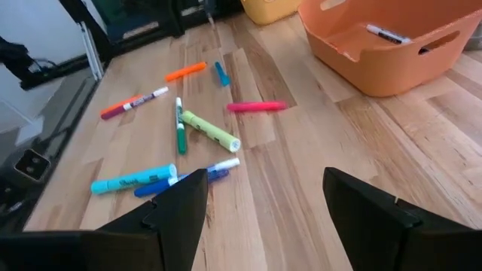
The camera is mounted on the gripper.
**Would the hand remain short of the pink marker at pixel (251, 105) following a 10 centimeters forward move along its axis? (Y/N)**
Y.

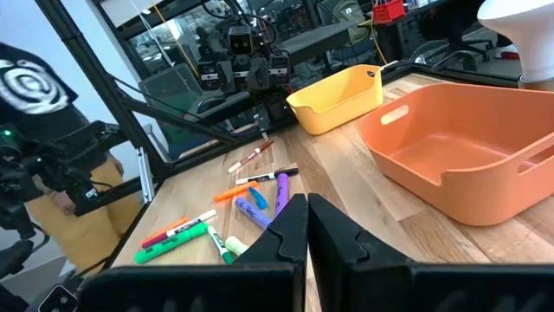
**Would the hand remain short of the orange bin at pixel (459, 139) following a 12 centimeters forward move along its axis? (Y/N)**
Y.

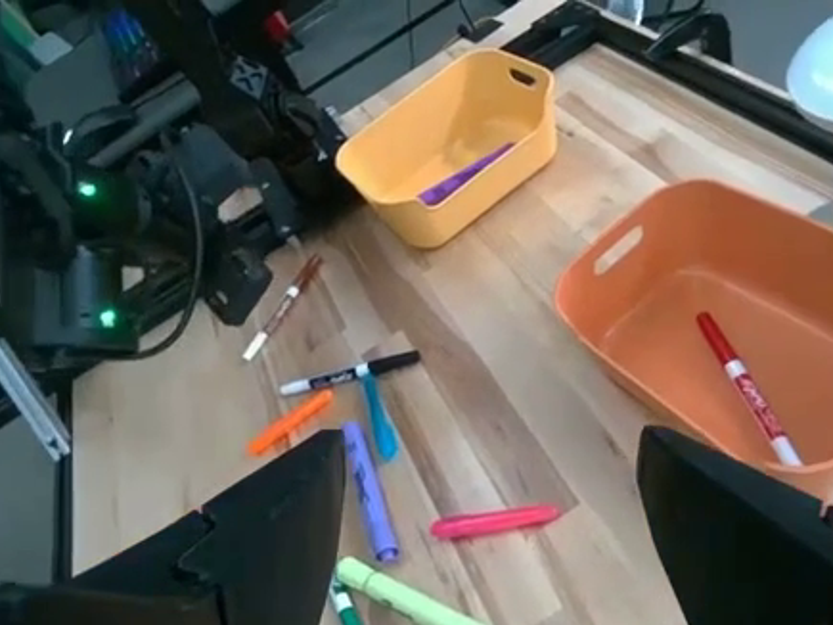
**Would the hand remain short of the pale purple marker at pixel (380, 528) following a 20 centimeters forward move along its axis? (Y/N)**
Y.

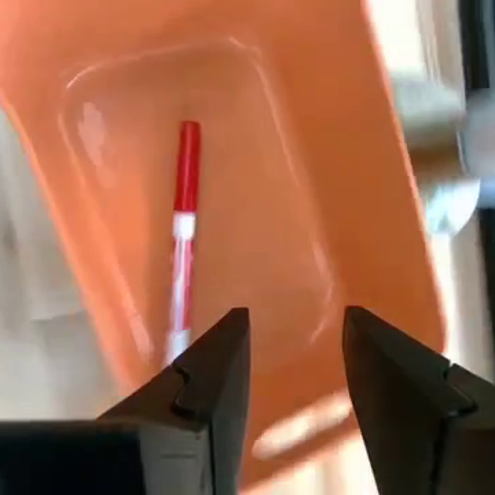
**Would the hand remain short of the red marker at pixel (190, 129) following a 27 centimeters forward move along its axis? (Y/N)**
N.

